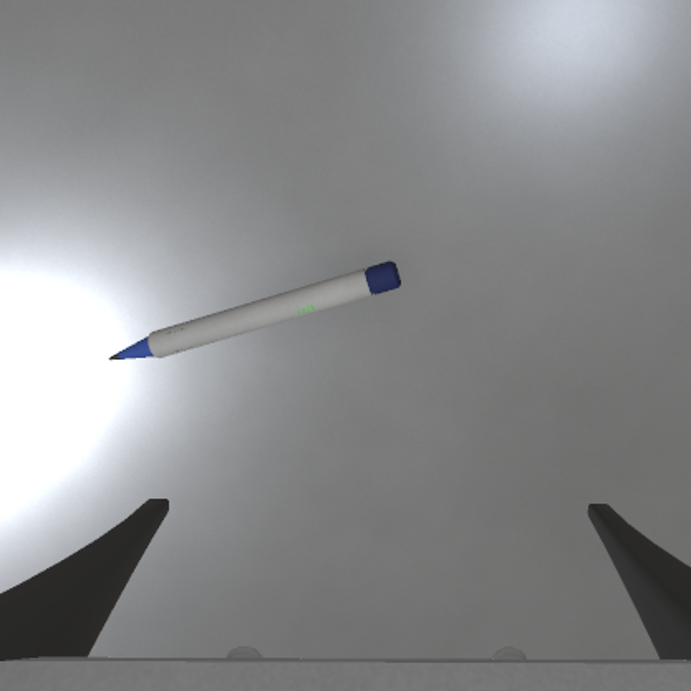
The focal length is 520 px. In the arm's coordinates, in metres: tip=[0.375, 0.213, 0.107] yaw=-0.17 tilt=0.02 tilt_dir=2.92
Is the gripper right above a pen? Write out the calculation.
Pen: at (265, 312)
Where the gripper would land: (383, 443)
Gap right in the picture ≈ -0.034 m
Gap up in the picture ≈ 0.043 m
Picture right, in the arm's axes = (cos(yaw), sin(yaw)) = (cos(-0.17), sin(-0.17)) = (0.986, -0.169)
Picture up, in the arm's axes = (-sin(yaw), cos(yaw)) = (0.169, 0.986)
Move = gap right × picture right + gap up × picture up = -0.034 × (0.986, -0.169) + 0.043 × (0.169, 0.986) = (-0.026, 0.048) m
Goal = tip + move = (0.375, 0.213) + (-0.026, 0.048) = (0.349, 0.261) m
Length of the move = √((-0.026)² + 0.048²) = 0.055 m
Lined up (within 0.02 m)? 0.055 ≥ 0.02, so no
